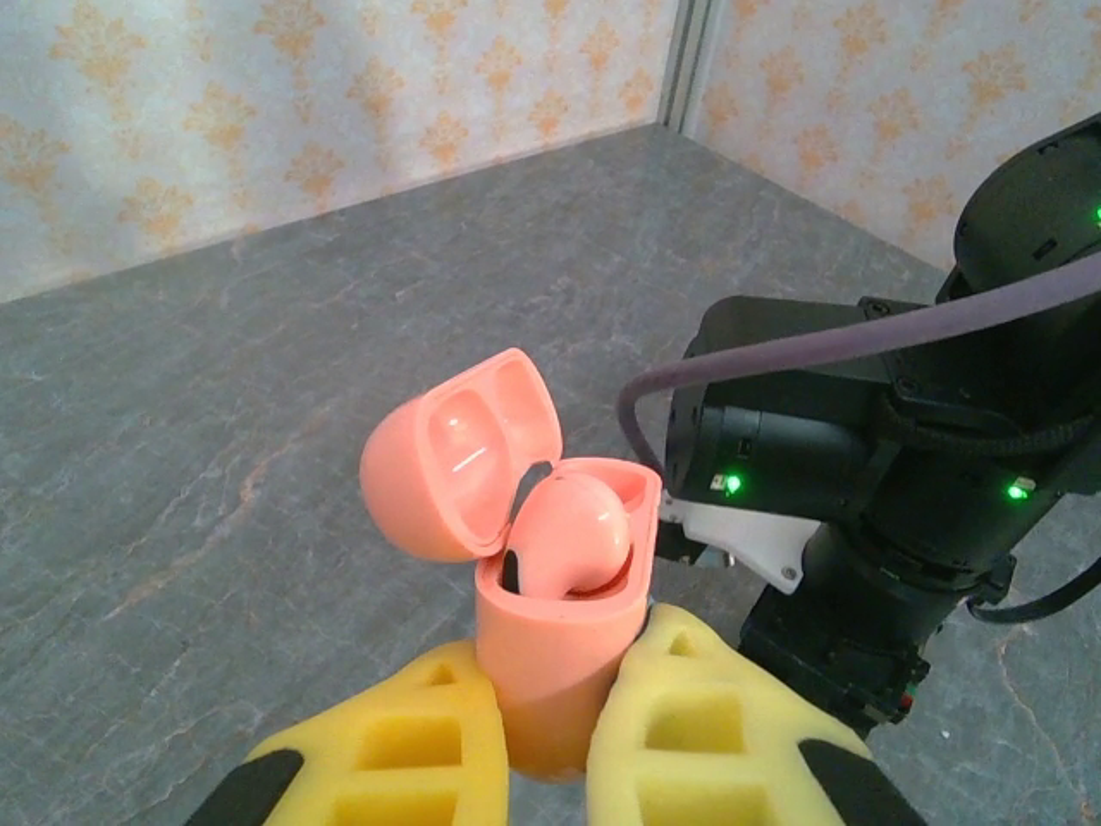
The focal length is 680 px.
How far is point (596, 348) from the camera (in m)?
0.536
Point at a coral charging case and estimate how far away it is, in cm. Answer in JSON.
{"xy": [556, 666], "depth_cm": 7.6}
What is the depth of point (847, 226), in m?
0.716
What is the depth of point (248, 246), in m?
0.595
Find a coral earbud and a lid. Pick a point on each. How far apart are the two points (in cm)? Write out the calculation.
Coral earbud: at (568, 546), depth: about 8.3 cm
Lid: at (499, 437), depth: about 10.1 cm
Difference in the image plane: about 1.6 cm
Depth difference = 10.1 - 8.3 = 1.8 cm
Distance = sqrt(difference in the image plane^2 + depth difference^2) = sqrt(1.6^2 + 1.8^2) = 2.4 cm
